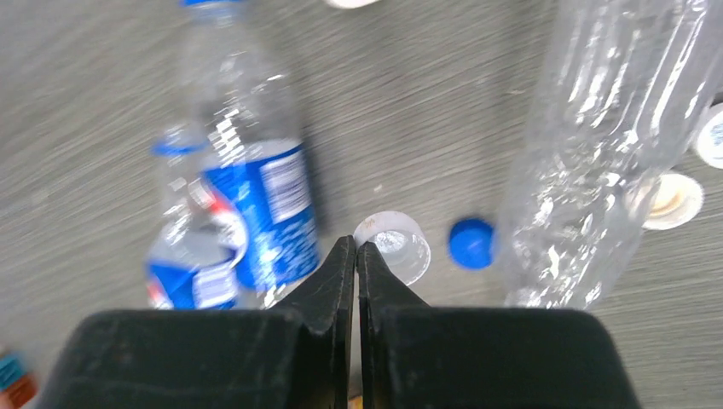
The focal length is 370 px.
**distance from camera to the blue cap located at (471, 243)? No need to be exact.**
Its depth is about 22 centimetres.

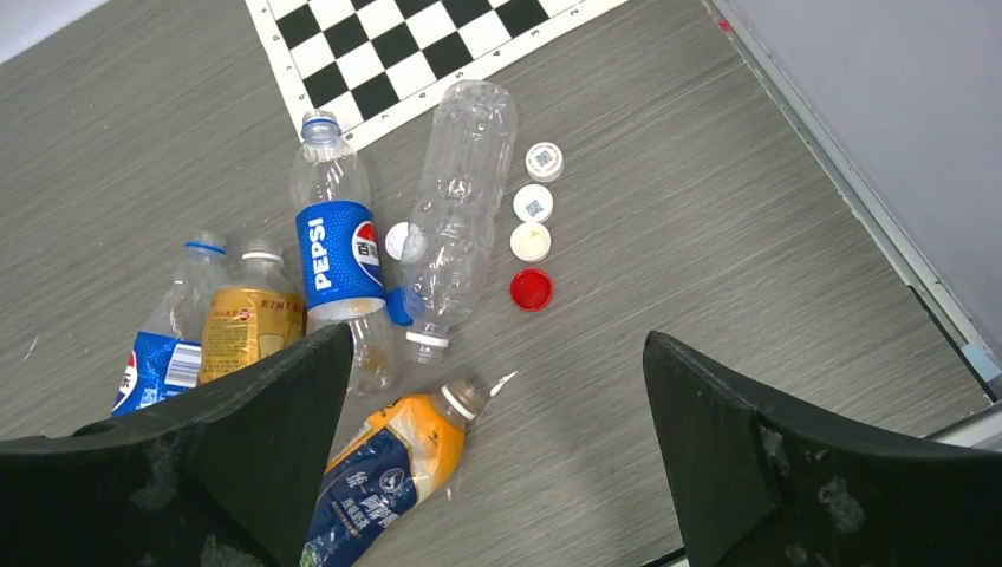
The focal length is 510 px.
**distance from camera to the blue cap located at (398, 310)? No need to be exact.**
Its depth is about 40 centimetres.

